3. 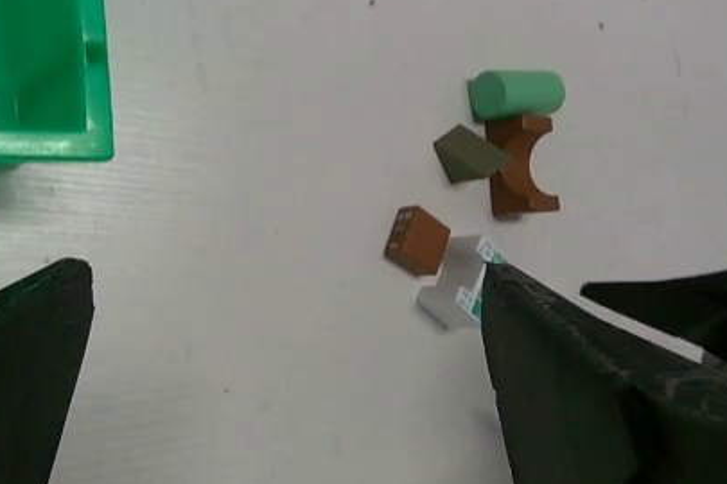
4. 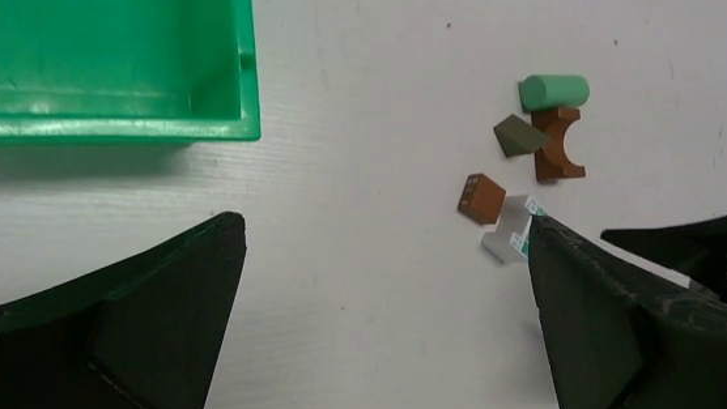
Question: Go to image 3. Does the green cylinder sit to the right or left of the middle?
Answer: right

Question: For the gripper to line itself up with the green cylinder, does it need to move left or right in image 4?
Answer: right

